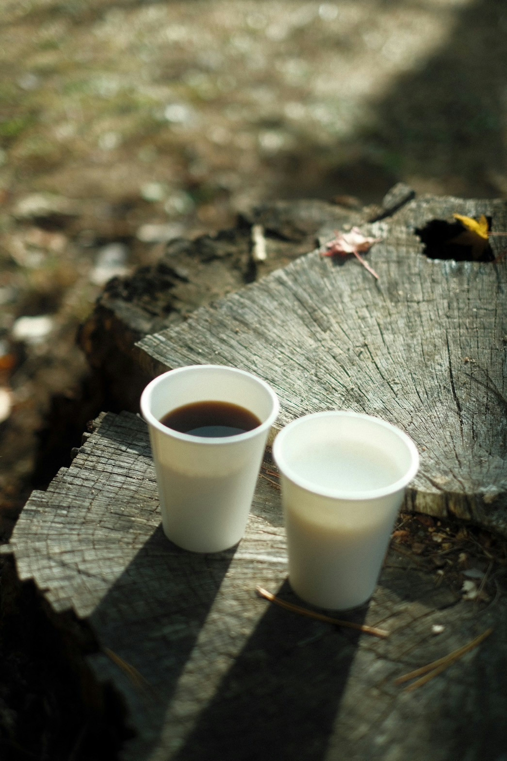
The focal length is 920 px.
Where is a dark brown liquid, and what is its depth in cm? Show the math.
Pixel: (210, 419)
Endpoints: (162, 418), (260, 421)
Size in the image = √((260 − 162)² + (421 − 418)²) = 98 px
True size ≈ 5.2 cm
Depth = focal length × true size / size in the image = 920 × 5.2 / 98 = 48.8 cm
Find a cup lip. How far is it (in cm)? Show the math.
Pixel: (342, 491)
Endpoints: (272, 452), (418, 467)
Size in the image = √((418 − 272)² + (467 − 452)²) = 147 px
True size ≈ 6.7 cm
Depth = focal length × true size / size in the image = 920 × 6.7 / 147 = 41.9 cm
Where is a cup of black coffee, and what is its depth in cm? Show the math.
Pixel: (207, 450)
Endpoints: (203, 552), (212, 364)
Size in the image = √((212 − 203)² + (552 − 364)²) = 188 px
True size ≈ 9.6 cm
Depth = focal length × true size / size in the image = 920 × 9.6 / 188 = 47.0 cm
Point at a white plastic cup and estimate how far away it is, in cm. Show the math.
Pixel: (341, 502)
Endpoints: (329, 607), (350, 412)
Size in the image = √((350 − 329)² + (607 − 412)²) = 196 px
True size ≈ 9.5 cm
Depth = focal length × true size / size in the image = 920 × 9.5 / 196 = 44.6 cm
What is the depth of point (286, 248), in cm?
73.0
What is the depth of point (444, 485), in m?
0.484
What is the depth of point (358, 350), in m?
0.578
